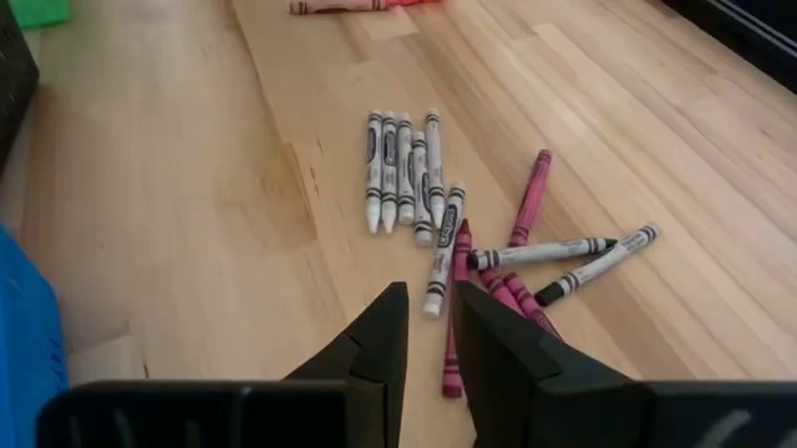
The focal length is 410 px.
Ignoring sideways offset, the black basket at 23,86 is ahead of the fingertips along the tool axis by 0.159 m.
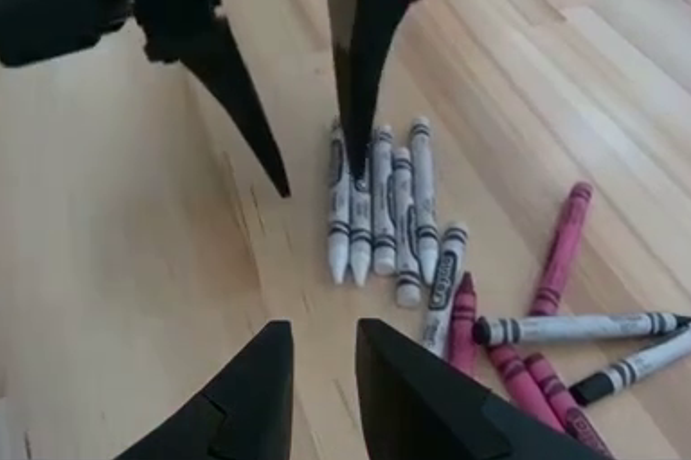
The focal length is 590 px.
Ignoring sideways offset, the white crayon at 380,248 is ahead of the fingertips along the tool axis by 0.115 m.
